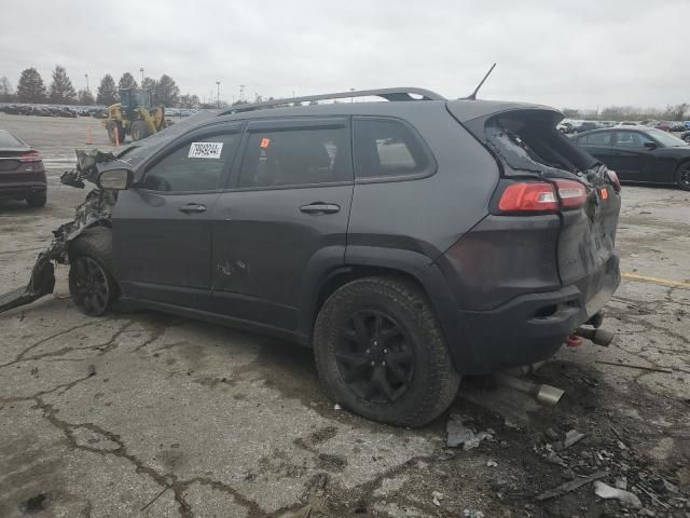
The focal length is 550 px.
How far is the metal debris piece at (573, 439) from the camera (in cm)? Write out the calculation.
Endpoints: (563, 448), (584, 433)
Physical size ~ 13.2 cm
Size in pixels = sqrt((584 - 563)**2 + (448 - 433)**2) = 26 px
Depth = focal length * physical size / size in pixels = 550 * 13.2 / 26 = 279.2 cm
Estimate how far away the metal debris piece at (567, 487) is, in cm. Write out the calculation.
Endpoints: (537, 500), (606, 472)
Physical size ~ 33.4 cm
Size in pixels = sqrt((606 - 537)**2 + (500 - 472)**2) = 74 px
Depth = focal length * physical size / size in pixels = 550 * 33.4 / 74 = 248.2 cm
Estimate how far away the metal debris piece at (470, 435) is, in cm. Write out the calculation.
Endpoints: (445, 432), (492, 432)
Physical size ~ 24.6 cm
Size in pixels = 492 - 445 = 47 px
Depth = focal length * physical size / size in pixels = 550 * 24.6 / 47 = 287.9 cm
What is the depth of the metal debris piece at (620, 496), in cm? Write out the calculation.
Endpoints: (594, 487), (641, 504)
Physical size ~ 22.1 cm
Size in pixels = sqrt((641 - 594)**2 + (504 - 487)**2) = 50 px
Depth = focal length * physical size / size in pixels = 550 * 22.1 / 50 = 243.1 cm
